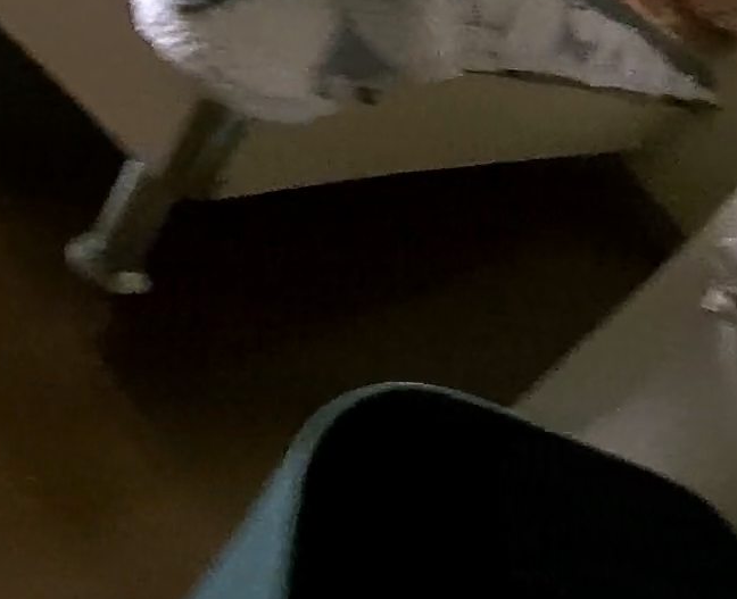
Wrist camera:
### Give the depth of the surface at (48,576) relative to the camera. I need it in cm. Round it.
47 cm

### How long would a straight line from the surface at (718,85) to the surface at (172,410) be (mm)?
1416 mm

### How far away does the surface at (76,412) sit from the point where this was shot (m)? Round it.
0.57 m

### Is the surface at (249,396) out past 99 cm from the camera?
no

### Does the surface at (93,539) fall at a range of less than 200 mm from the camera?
no

